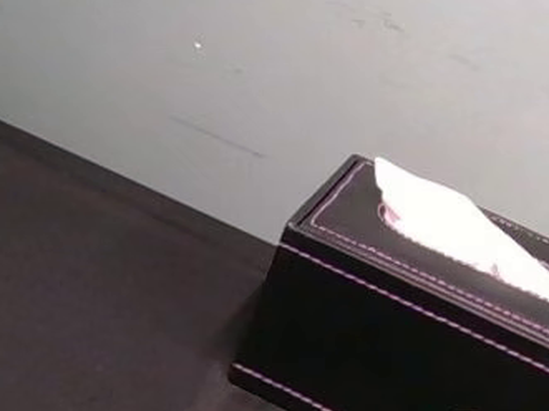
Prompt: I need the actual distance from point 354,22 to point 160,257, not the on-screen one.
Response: Close to 13.8 in.

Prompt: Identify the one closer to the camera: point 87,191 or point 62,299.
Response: Should be point 62,299.

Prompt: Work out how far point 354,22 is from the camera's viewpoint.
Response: That's 25.4 in.

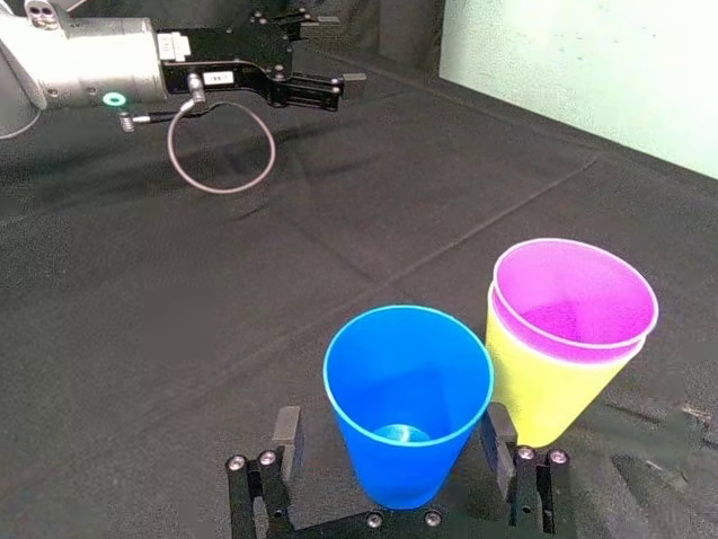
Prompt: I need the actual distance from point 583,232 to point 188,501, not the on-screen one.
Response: Close to 13.2 in.

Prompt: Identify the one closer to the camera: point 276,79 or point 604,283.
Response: Should be point 604,283.

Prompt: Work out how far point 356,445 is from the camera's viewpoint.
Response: That's 6.5 in.

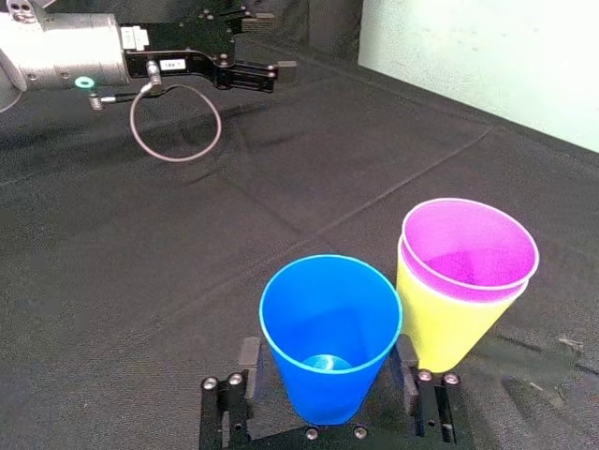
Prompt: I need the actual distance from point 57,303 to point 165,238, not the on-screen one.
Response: Close to 3.6 in.

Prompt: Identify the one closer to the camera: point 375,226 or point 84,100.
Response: Should be point 375,226.

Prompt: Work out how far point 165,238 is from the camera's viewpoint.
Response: That's 12.5 in.

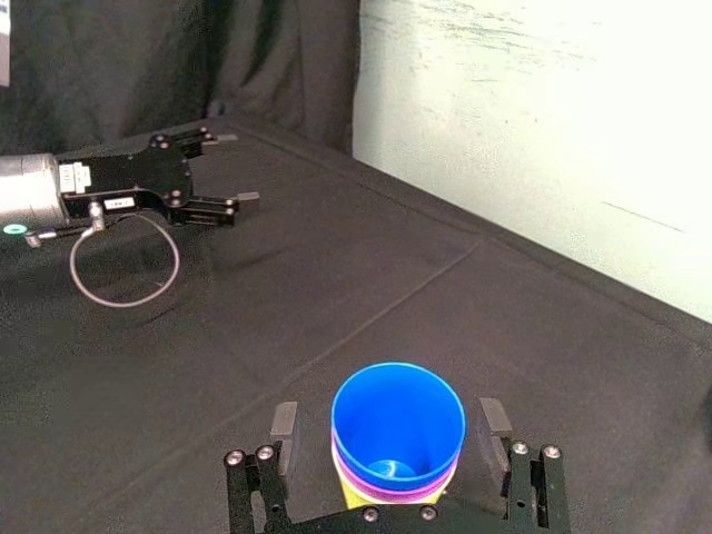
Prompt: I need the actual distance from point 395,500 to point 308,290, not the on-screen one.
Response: Close to 10.5 in.

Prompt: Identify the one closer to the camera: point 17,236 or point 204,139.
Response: Should be point 204,139.

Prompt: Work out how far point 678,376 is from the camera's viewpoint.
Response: That's 14.2 in.

